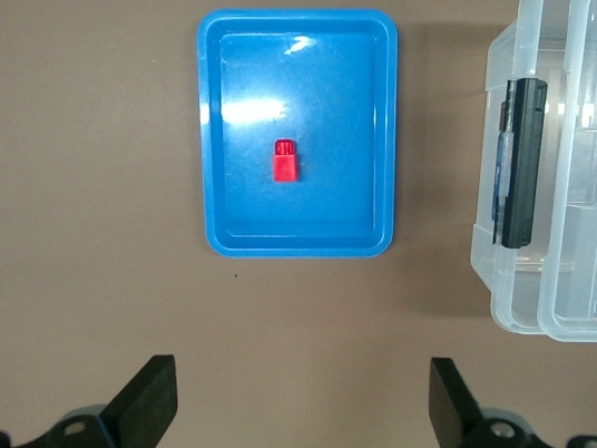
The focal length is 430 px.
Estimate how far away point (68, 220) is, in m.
0.632
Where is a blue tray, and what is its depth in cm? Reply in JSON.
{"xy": [237, 204], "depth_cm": 63.1}
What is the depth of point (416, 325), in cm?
66.8
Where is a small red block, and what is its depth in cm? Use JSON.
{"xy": [286, 159], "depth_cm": 59.0}
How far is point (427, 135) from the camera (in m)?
0.616
